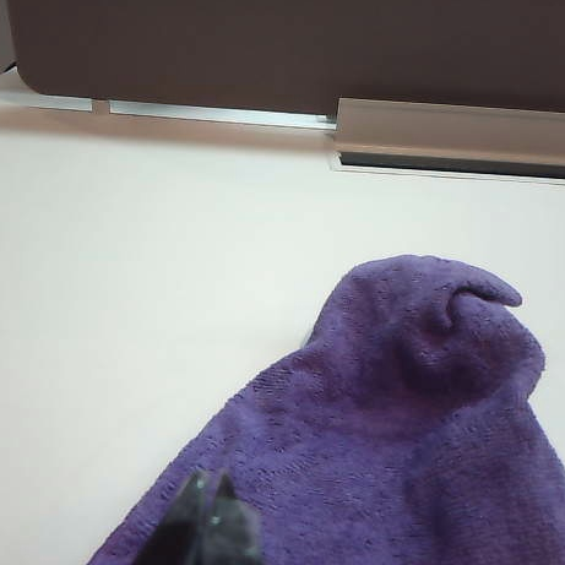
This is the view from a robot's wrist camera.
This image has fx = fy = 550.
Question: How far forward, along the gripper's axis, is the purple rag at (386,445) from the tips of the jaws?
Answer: 14 centimetres

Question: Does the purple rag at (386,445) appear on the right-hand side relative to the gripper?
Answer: yes

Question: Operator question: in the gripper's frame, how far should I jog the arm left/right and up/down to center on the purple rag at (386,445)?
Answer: 7 centimetres to the right / 13 centimetres down

